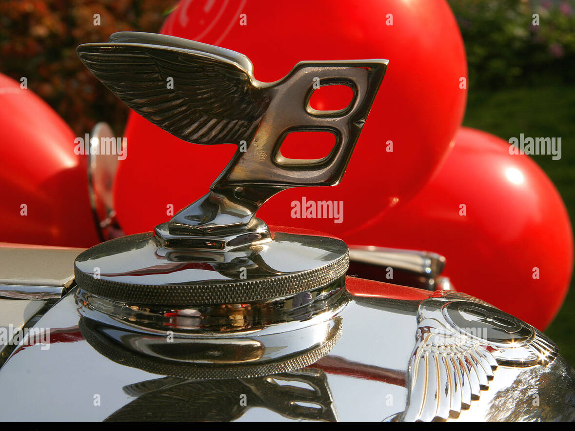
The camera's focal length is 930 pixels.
the red balloon at column 489, row 227 depth (from camera) (m): 0.91
